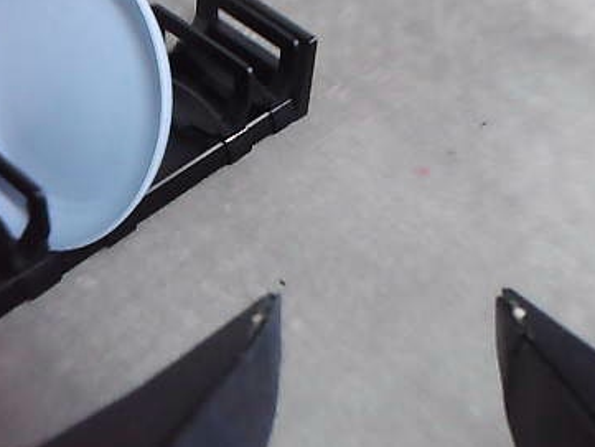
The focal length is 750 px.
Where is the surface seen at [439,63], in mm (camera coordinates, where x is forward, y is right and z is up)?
(696, 134, 153)

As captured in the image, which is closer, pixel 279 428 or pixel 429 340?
pixel 279 428

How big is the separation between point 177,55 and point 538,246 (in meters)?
0.331

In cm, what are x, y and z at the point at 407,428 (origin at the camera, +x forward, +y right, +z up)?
(46.1, 6.7, -12.4)

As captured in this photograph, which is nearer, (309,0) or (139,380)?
(139,380)

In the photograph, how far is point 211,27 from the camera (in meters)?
0.632

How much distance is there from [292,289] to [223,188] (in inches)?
4.04

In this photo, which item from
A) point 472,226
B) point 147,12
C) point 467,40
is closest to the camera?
point 147,12

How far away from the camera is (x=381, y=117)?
63.9cm

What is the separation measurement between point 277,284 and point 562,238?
22.8cm

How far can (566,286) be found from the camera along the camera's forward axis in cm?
54.1

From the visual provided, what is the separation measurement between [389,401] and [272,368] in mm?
363

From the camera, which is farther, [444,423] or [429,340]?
[429,340]

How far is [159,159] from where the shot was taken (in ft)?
1.511

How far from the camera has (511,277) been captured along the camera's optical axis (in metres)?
0.541

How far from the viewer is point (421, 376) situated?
48.3cm

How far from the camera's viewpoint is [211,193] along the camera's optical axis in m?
0.568

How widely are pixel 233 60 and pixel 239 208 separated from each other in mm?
109

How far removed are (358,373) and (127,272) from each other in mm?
167

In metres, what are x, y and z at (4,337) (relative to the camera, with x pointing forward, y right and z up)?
(0.485, -0.174, -0.067)

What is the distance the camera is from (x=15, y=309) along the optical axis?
19.56 inches

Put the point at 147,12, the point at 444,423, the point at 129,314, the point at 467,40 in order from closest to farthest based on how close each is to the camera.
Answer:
the point at 147,12 < the point at 444,423 < the point at 129,314 < the point at 467,40

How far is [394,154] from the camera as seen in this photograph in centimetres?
61.2
